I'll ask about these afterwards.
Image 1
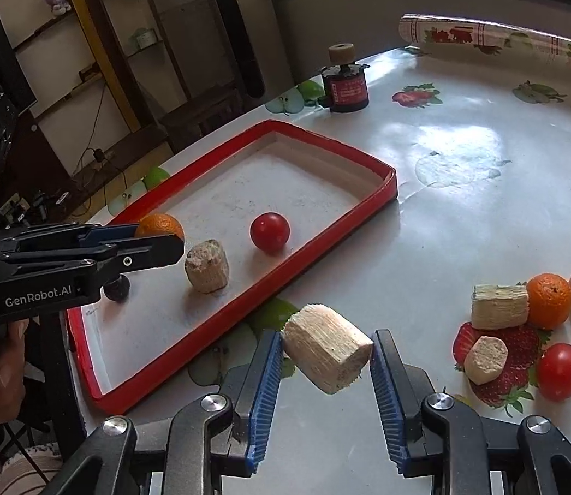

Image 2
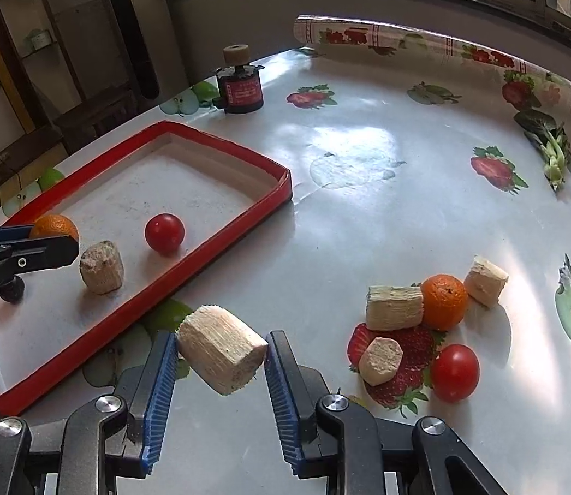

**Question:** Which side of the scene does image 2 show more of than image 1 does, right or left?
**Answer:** Right

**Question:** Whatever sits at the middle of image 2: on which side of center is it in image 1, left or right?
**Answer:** Right

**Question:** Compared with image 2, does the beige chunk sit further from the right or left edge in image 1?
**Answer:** Left

